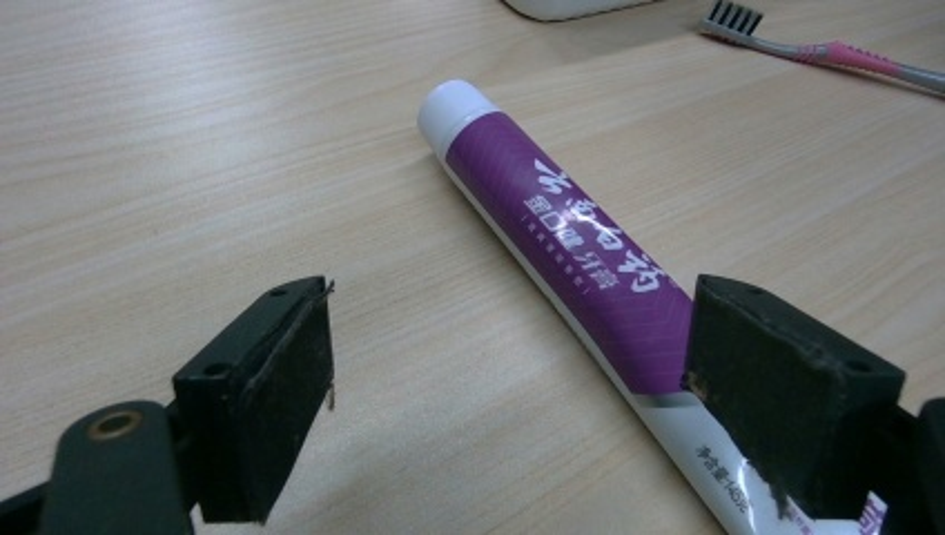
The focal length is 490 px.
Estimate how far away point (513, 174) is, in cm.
15.7
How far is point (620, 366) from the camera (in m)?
0.135
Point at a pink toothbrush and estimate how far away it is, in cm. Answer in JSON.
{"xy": [729, 23], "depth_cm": 27.9}
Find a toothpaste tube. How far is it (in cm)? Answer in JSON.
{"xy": [625, 306], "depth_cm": 13.6}
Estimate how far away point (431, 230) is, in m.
0.171
